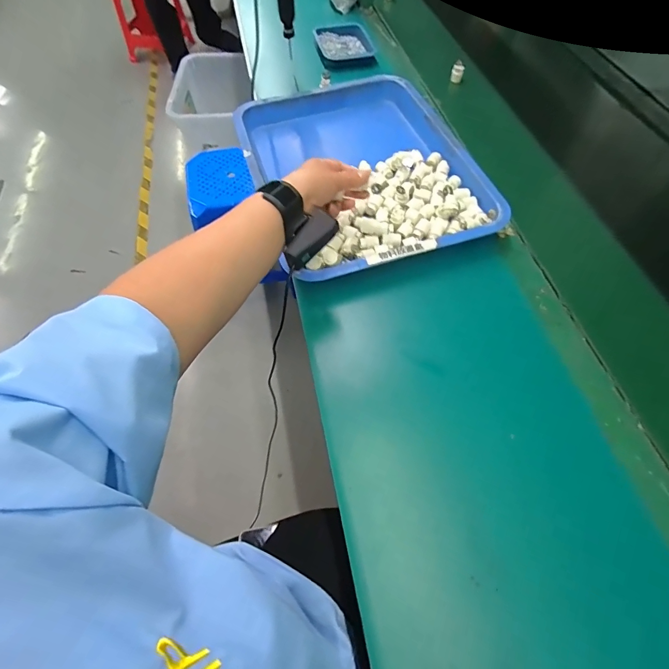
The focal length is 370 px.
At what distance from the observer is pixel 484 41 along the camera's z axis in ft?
3.625

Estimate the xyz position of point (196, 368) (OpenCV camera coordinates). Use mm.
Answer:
(-460, 114, 1239)

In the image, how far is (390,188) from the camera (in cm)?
58.3

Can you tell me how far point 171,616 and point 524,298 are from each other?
0.507 m

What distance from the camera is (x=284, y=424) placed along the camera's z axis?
111.0 centimetres

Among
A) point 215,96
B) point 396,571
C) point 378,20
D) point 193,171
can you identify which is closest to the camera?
point 396,571

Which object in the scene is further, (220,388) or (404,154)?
(220,388)

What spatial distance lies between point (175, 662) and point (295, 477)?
0.948 metres

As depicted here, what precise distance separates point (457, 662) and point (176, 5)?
2919 millimetres

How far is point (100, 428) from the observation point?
0.711ft

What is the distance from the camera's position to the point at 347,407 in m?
0.519

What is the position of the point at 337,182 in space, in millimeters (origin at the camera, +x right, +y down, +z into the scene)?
(3, -185, 454)

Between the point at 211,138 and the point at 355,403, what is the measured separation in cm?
128.0

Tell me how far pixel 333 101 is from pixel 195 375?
0.911 m

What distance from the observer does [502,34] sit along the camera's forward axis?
109.9cm

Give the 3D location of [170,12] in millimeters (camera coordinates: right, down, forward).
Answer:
(-897, -1764, 2043)

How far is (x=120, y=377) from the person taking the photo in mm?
243

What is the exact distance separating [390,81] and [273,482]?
1.008 meters

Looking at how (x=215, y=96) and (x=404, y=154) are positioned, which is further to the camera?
(x=215, y=96)

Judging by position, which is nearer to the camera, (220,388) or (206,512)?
(206,512)

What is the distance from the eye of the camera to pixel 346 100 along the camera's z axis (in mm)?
712

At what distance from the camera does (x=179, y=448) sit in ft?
3.826

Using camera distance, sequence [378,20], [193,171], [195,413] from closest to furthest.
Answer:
1. [378,20]
2. [193,171]
3. [195,413]
